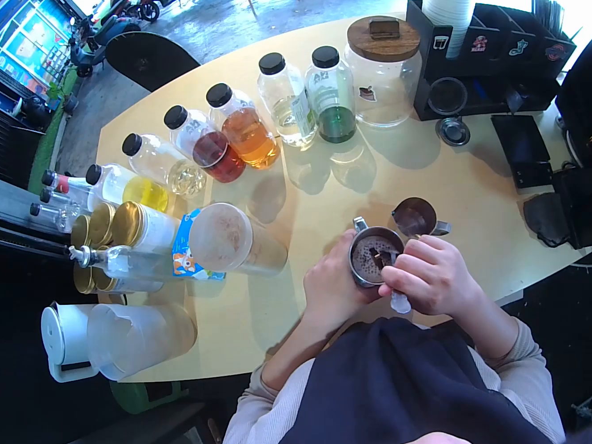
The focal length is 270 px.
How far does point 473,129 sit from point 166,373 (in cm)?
91.5

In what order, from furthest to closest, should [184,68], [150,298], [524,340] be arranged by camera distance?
[184,68] > [150,298] > [524,340]

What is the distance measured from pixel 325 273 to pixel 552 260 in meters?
0.526

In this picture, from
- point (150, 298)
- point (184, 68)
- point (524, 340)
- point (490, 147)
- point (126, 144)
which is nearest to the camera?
point (524, 340)

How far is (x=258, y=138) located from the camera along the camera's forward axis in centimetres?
50.9

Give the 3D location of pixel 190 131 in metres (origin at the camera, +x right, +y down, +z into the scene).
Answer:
(-0.212, -0.180, 0.495)

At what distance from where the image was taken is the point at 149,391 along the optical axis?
1157 millimetres

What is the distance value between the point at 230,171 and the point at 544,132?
76.7cm

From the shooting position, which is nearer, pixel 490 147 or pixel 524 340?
pixel 524 340

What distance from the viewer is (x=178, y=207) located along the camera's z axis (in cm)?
61.7

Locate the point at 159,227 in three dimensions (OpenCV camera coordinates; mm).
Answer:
(-273, 6, 494)

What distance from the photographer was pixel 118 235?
0.446m

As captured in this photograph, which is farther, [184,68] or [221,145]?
[184,68]

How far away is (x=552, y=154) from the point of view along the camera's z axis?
422 mm

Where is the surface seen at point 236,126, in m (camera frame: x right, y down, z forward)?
(-0.117, -0.183, 0.493)

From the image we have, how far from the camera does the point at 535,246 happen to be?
1.366 ft

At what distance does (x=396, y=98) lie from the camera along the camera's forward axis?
1.780 ft

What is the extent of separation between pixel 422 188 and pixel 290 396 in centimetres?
45.1

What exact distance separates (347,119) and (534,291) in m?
1.563

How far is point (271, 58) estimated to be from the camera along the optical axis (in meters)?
0.372

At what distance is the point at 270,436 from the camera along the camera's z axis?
0.214 metres

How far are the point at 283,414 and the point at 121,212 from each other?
17.53 inches
